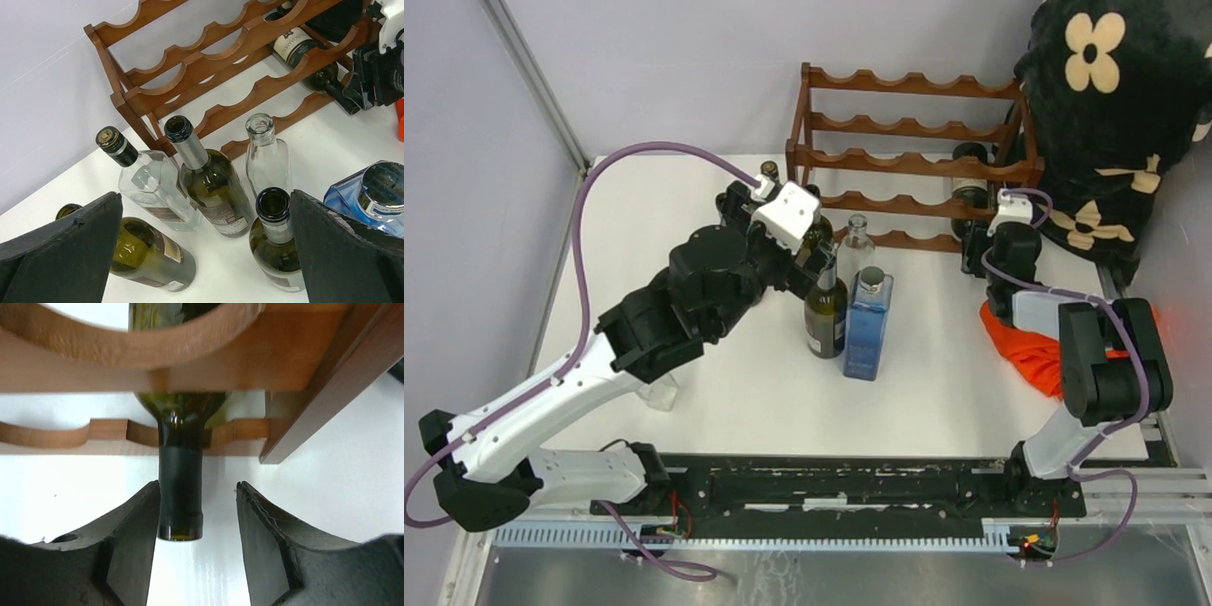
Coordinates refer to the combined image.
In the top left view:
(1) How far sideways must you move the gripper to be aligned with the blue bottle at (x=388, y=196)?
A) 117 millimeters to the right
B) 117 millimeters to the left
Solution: A
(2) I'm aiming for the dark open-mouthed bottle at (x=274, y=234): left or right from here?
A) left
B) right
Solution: B
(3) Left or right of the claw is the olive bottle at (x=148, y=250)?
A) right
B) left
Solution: B
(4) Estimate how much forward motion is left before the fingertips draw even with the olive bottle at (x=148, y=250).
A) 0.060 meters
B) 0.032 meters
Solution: A
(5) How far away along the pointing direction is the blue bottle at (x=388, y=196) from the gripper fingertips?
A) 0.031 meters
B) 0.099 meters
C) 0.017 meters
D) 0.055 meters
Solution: C
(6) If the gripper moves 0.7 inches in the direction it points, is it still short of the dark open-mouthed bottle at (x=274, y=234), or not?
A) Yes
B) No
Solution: A
